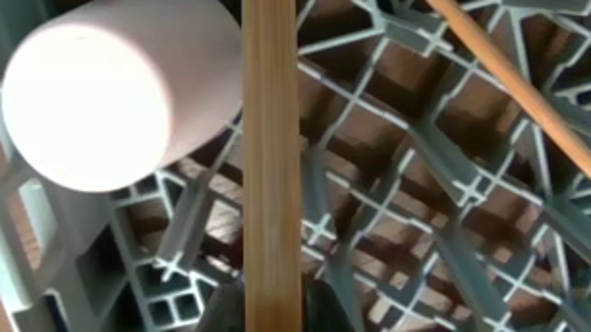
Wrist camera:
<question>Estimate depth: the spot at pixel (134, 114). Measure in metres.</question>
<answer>around 0.191 m</answer>
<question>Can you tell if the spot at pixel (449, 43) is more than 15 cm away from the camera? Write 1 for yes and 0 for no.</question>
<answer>1</answer>
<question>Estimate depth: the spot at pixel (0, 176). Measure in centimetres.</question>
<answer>around 22.0 cm</answer>
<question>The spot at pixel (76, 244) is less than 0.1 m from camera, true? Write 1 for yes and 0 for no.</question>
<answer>0</answer>
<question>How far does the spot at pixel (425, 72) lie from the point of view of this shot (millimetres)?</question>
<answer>around 291 mm</answer>
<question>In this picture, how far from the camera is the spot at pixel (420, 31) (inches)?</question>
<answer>around 7.9 in</answer>
